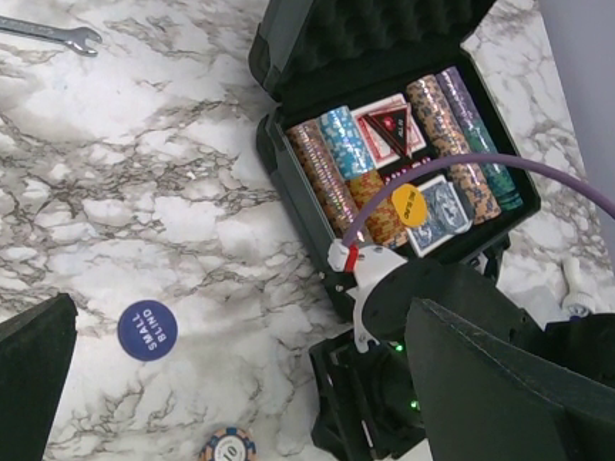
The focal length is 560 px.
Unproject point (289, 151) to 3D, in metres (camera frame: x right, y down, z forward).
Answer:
(-0.016, -0.069, 0.490)

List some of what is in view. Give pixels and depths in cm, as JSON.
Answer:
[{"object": "yellow disc", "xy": [410, 205], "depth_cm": 59.1}]

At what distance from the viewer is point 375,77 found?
574mm

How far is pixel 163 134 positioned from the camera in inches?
19.02

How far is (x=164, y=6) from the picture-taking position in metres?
0.518

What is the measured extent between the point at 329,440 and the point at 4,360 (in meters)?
0.392

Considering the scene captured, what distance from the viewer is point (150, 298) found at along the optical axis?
0.439 meters

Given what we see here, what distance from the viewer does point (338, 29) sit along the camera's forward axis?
0.497m

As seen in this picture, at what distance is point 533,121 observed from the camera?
32.42 inches

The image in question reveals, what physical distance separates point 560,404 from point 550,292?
699mm

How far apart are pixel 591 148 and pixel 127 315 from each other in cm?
75.9

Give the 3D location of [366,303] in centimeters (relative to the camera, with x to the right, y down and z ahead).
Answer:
(3.5, 4.5, 34.4)

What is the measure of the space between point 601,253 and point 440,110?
376mm

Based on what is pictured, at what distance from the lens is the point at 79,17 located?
0.466 meters

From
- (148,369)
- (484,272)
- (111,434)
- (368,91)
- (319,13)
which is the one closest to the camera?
(111,434)

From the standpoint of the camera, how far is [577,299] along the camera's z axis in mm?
736

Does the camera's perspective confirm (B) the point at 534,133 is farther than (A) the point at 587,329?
Yes

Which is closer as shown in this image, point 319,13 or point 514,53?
point 319,13
